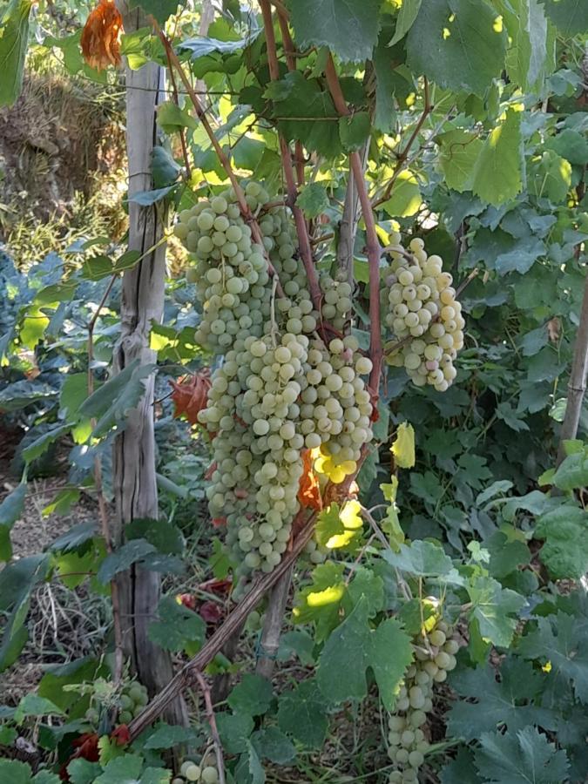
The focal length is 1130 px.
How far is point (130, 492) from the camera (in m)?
1.231
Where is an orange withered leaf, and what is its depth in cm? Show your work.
Position in the image: (309, 484)
Endpoints: (305, 449), (312, 508)
Apparent size = √((312 - 305)² + (508 - 449)²) = 59 px
True size ≈ 5.4 cm
Distance from the camera = focal length · true size / apparent size = 1130 · 5.4 / 59 = 103.4 cm
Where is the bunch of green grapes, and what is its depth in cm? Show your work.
Position in the image: (269, 374)
Endpoints: (252, 182), (276, 565)
Apparent size = √((276 - 252)² + (565 - 182)²) = 384 px
True size ≈ 33.8 cm
Distance from the camera = focal length · true size / apparent size = 1130 · 33.8 / 384 = 99.5 cm
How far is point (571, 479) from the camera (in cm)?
116.3
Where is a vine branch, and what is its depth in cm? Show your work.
Position in the image: (369, 236)
Endpoints: (330, 56), (377, 393)
Apparent size = √((377 - 330)² + (393 - 56)²) = 340 px
True size ≈ 30.1 cm
Distance from the camera = focal length · true size / apparent size = 1130 · 30.1 / 340 = 100.0 cm
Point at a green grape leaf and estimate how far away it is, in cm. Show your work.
Position in the image: (363, 657)
Endpoints: (321, 691), (401, 627)
Apparent size = √((401 - 321)² + (691 - 627)²) = 102 px
True size ≈ 8.7 cm
Distance from the camera = focal length · true size / apparent size = 1130 · 8.7 / 102 = 96.4 cm
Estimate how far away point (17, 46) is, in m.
0.998
